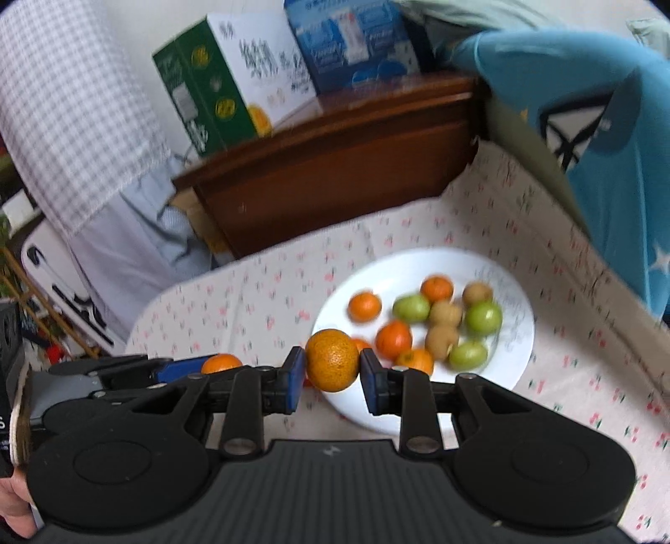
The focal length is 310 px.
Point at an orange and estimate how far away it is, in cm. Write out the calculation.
Position in the image: (331, 350)
Edge pixels: (332, 329), (332, 392)
Apparent span = 392 − 329 = 63 px
True span ≈ 3.0 cm
Distance = focal length × true span / apparent span = 310 × 3.0 / 63 = 14.8 cm
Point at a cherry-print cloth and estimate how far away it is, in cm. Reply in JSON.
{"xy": [501, 204], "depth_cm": 30.8}
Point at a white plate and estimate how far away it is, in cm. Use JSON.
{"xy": [398, 274], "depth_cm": 33.0}
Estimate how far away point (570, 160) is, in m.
0.171
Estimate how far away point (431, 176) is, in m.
0.414
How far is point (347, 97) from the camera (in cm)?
42.3
